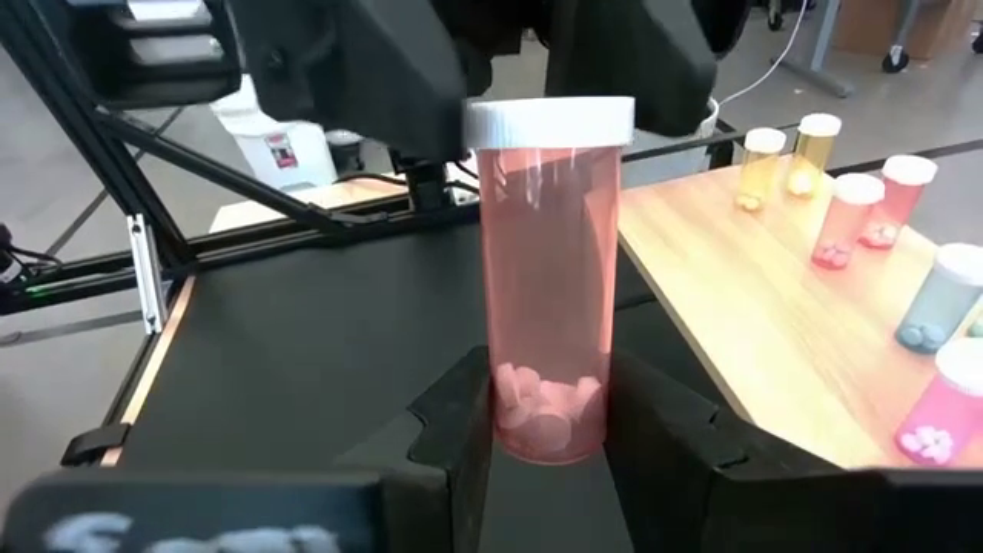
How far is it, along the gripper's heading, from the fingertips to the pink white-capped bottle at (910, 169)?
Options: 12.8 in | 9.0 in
9.0 in
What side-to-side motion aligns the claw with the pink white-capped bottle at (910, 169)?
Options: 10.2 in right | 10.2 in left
10.2 in right
